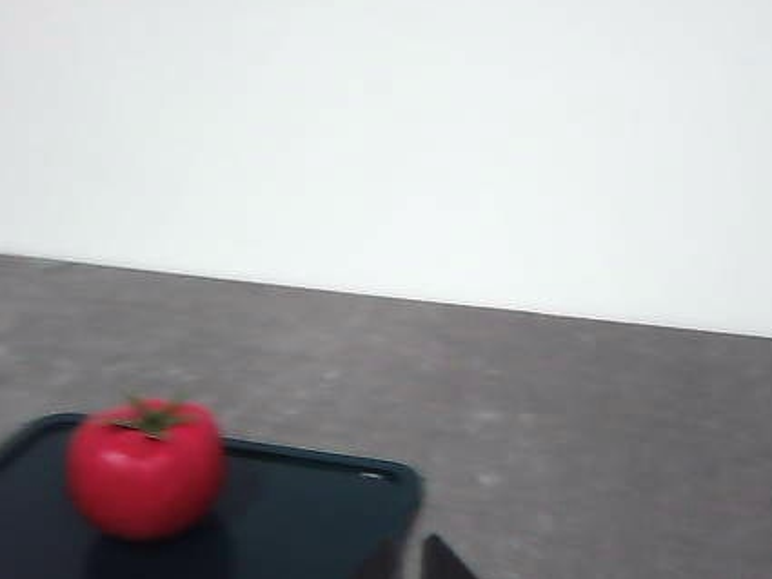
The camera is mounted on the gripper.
Does the tomato at (144,461) fit in 20 cm of space side to side? -> yep
Compute the norm of the vector from the tomato at (144,461) to the black tray at (296,516). -> Between the tomato at (144,461) and the black tray at (296,516), the distance is 9.7 cm.
